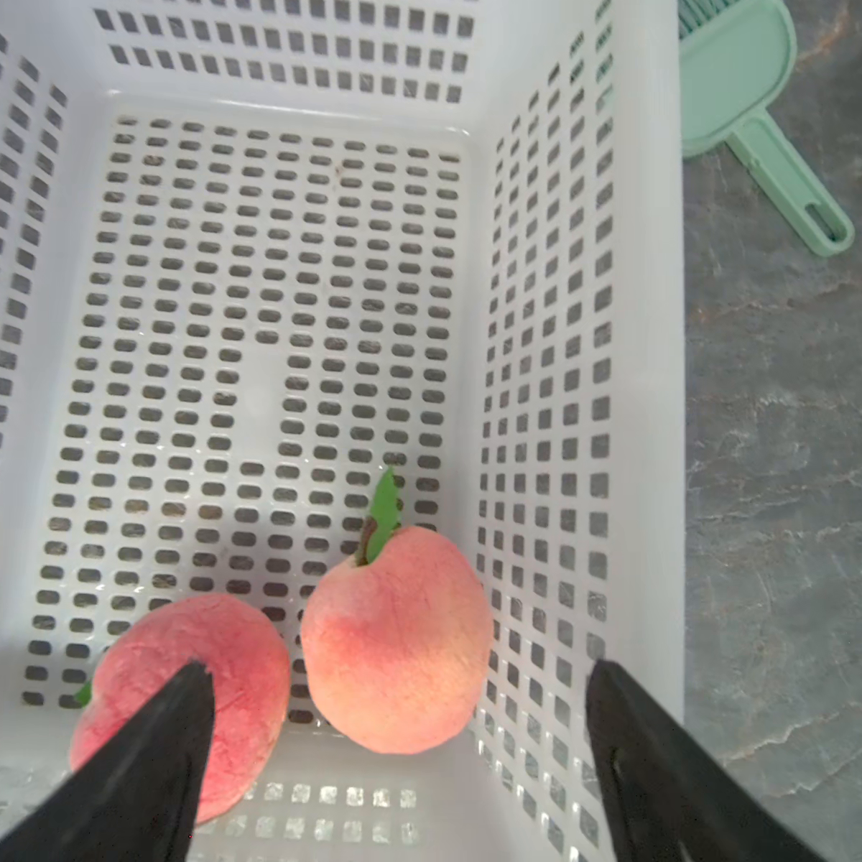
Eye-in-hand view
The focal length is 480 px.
Input: How far does the pink-red peach at (396, 618) sit from the gripper fingertips?
1: 0.115 m 2: 0.060 m
Output: 2
Input: Along the line the hand is pointing, how far ahead of the fingertips does the green leaf at (381, 522) lie?
1: 0.219 m 2: 0.139 m 3: 0.088 m
Output: 3
Input: How far must the arm move sideways so the gripper is aligned with the green leaf at (381, 522)?
Output: Left by 0.007 m
